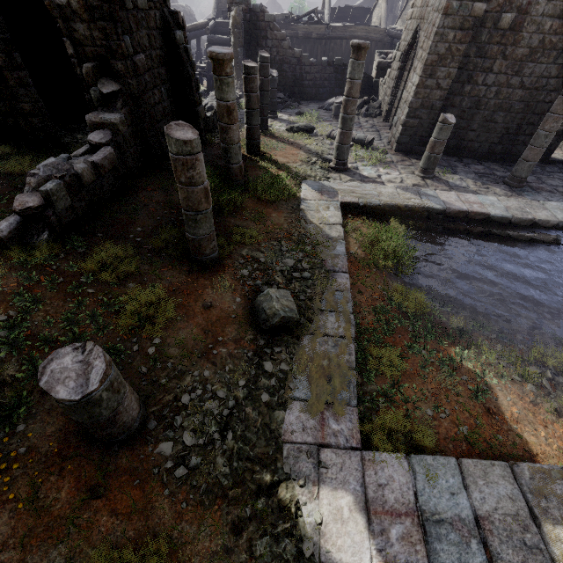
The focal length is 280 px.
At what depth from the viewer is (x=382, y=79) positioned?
18.4 meters

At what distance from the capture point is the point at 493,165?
12.7 m

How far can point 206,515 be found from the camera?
3.31 m

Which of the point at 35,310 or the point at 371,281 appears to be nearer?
the point at 35,310

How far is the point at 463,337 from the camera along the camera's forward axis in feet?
19.6

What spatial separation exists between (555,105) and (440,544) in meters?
12.9

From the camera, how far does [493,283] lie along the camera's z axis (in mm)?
7352

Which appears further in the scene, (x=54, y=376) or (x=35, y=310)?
(x=35, y=310)

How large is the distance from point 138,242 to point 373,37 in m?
27.0

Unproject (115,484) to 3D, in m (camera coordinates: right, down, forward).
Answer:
(-1.95, 2.38, 3.30)

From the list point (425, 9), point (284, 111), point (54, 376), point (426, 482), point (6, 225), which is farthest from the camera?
point (284, 111)

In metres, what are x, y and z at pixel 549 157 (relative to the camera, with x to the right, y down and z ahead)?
(12.36, -5.70, 12.98)

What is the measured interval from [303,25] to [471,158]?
61.1ft

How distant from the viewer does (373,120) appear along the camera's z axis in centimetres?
1675

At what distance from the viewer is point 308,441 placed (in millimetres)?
4055

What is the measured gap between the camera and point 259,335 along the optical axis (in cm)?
513

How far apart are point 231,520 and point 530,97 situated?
670 inches

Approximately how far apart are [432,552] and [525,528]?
121 cm

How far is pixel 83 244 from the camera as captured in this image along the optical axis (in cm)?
520

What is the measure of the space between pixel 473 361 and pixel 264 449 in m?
4.33

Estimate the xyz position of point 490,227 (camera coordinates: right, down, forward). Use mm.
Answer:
(6796, -1760, 9156)

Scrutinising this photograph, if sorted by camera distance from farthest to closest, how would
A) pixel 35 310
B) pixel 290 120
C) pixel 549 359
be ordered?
pixel 290 120
pixel 549 359
pixel 35 310

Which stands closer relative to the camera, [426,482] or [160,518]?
[160,518]
